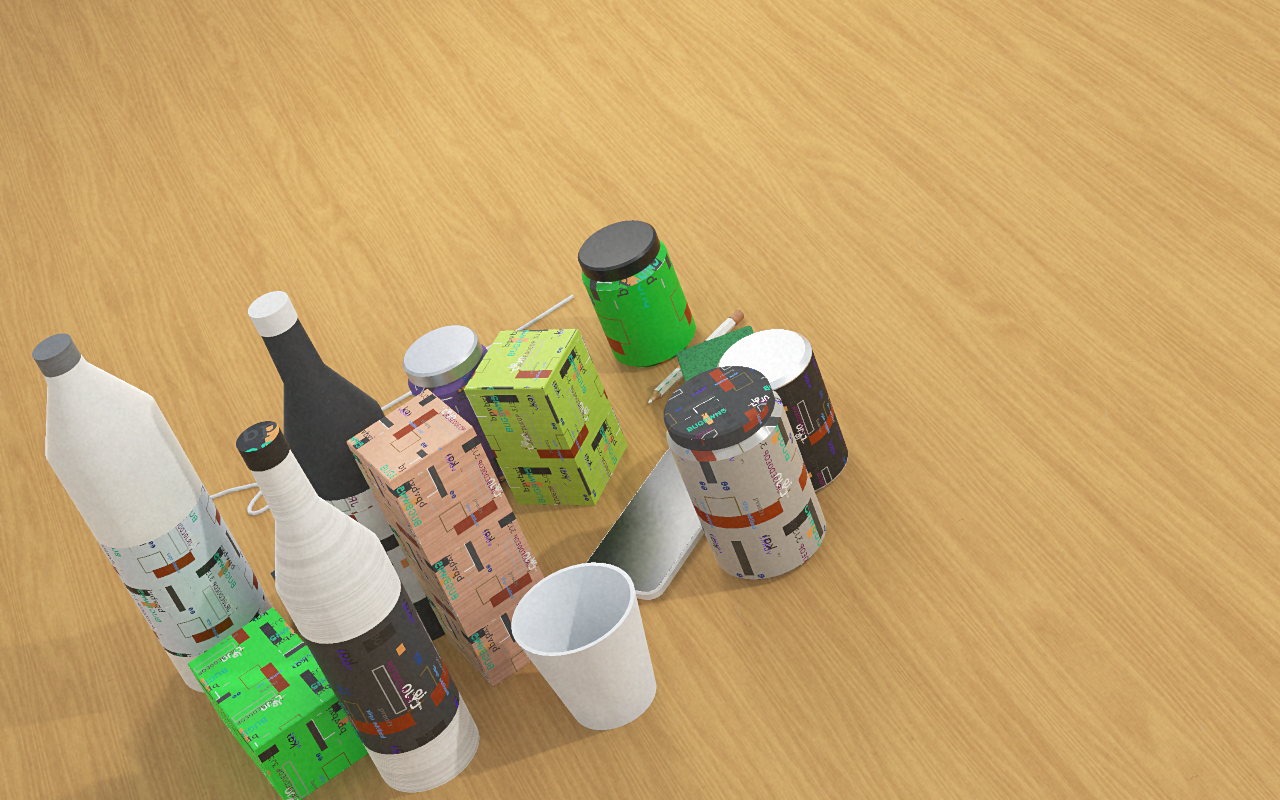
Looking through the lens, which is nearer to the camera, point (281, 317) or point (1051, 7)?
point (281, 317)

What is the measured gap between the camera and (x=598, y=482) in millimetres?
1816

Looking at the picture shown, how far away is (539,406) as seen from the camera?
5.767 ft

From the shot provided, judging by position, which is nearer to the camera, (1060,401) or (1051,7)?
(1060,401)

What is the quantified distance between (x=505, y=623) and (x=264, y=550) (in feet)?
1.07

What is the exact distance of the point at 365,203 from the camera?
7.601 feet

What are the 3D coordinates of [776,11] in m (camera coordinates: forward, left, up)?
(2.352, -0.139, 0.396)

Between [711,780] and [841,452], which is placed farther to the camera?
[841,452]

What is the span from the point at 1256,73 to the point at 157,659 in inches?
41.16

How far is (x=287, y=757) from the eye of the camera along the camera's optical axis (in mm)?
1635

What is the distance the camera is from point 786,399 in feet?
5.52

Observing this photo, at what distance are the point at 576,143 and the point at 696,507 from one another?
70.3 cm

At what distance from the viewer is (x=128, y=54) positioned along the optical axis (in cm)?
280.1

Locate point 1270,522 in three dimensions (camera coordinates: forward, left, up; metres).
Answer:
(1.559, -0.426, -0.083)

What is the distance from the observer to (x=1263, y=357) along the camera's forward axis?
169.3 cm

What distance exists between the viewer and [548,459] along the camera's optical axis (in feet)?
5.89

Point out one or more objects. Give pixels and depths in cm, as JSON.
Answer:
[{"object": "box", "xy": [452, 527], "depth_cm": 160.9}, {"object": "cup", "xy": [575, 620], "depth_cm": 163.5}]

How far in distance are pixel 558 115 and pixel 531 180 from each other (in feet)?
0.38
